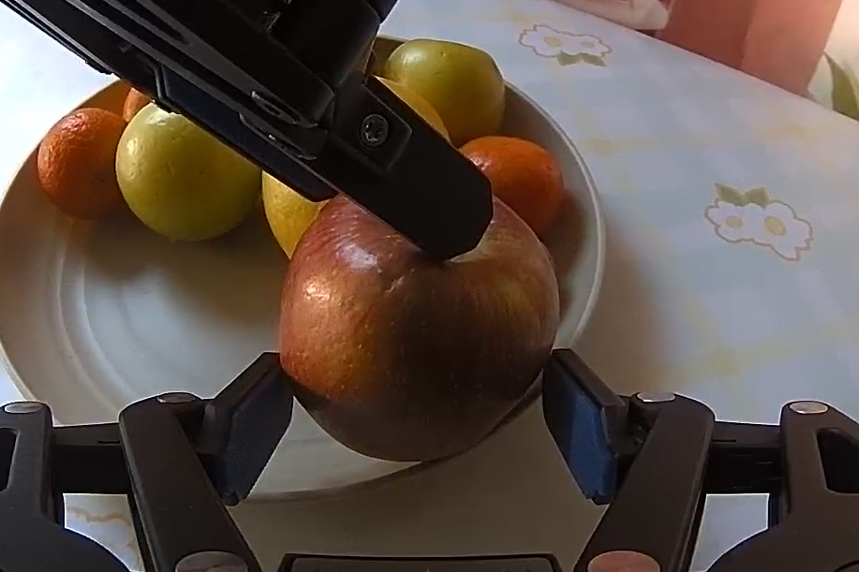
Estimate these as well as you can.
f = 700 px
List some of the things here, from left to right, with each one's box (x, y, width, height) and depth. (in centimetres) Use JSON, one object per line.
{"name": "yellow fruit", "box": [115, 104, 146, 138], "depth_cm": 19.6}
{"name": "yellow fruit", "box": [262, 174, 63, 83], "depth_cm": 18.8}
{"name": "yellow fruit", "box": [385, 39, 120, 108], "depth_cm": 22.8}

